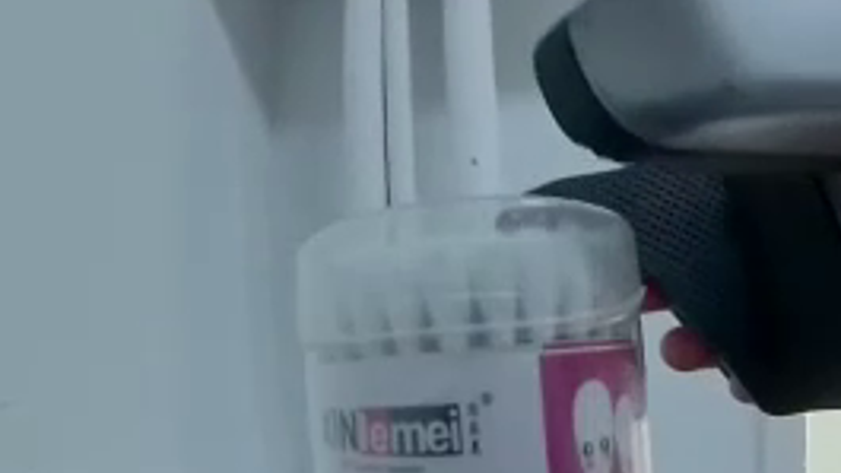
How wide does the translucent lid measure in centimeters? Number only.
2.0
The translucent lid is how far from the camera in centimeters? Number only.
6.1
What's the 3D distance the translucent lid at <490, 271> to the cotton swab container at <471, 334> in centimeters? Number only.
0.8
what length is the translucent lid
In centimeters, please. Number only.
5.1
